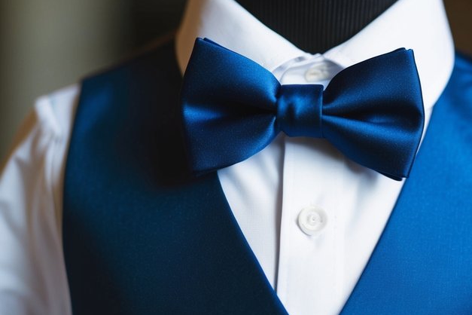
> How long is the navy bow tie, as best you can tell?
9.5 cm
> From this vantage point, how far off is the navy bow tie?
57.2 cm
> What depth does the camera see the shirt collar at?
59.7 cm
